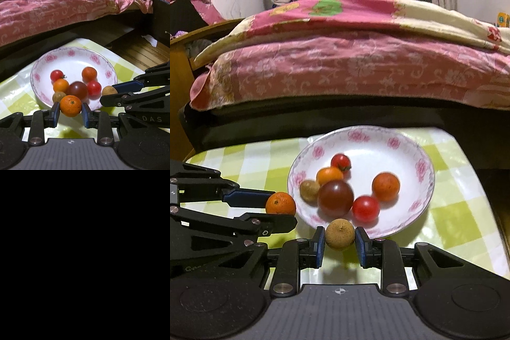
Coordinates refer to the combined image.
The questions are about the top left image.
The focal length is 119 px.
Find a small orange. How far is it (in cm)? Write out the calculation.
Pixel: (71, 106)
Edges: (69, 117), (71, 95)
Size in the image = sqrt((71 - 69)^2 + (117 - 95)^2) = 22 px
Real size: about 2.7 cm
Depth = focal length * real size / size in the image = 119 * 2.7 / 22 = 14.6 cm
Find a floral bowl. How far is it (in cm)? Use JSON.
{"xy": [69, 55], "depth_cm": 30.5}
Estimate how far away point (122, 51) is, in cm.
86.0
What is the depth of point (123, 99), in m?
0.128
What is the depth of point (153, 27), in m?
1.050
